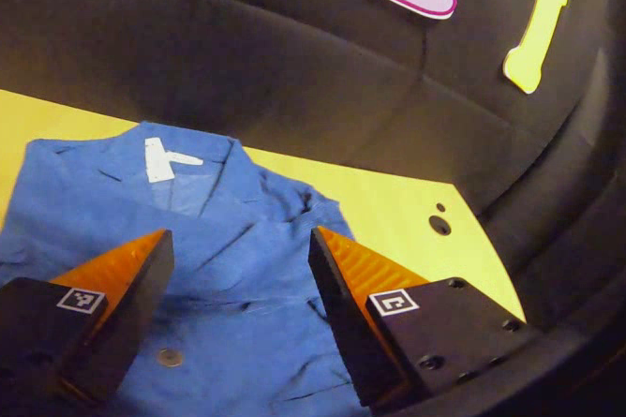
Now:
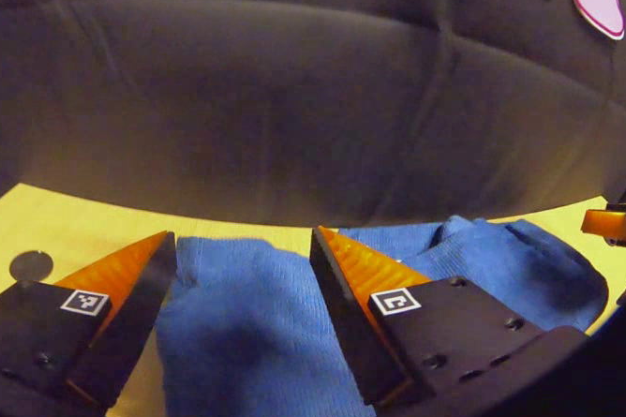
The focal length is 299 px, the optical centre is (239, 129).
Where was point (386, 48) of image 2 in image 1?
[161, 0]
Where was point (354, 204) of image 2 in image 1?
[151, 105]
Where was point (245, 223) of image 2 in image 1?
[85, 110]
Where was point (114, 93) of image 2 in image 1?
[20, 19]
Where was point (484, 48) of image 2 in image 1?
[242, 4]
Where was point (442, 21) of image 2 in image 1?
out of view
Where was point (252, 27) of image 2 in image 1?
out of view
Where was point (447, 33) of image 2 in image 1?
out of view
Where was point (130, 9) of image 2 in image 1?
out of view
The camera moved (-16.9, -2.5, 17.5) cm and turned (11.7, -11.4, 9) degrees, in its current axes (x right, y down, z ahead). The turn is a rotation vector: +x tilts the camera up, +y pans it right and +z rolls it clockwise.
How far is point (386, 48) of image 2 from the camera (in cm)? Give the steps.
Same point in image 1: (161, 0)
Lens distortion: too large to triangulate
Depth ≈ 21.4 cm
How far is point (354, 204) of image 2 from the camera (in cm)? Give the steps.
Same point in image 1: (151, 105)
Lens distortion: too large to triangulate
Depth ≈ 30.1 cm
